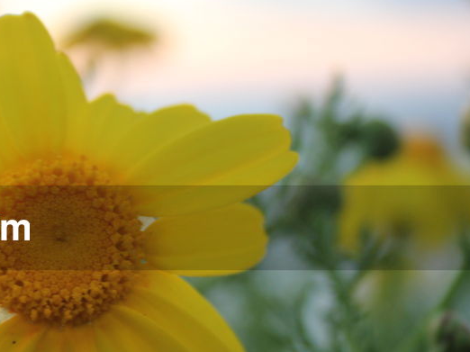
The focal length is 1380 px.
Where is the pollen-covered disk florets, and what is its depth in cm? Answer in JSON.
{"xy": [62, 242], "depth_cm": 15.0}
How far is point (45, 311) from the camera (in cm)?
14.9
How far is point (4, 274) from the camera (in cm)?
15.1
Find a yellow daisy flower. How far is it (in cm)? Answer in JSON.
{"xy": [41, 287], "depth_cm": 14.9}
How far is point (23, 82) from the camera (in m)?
0.14
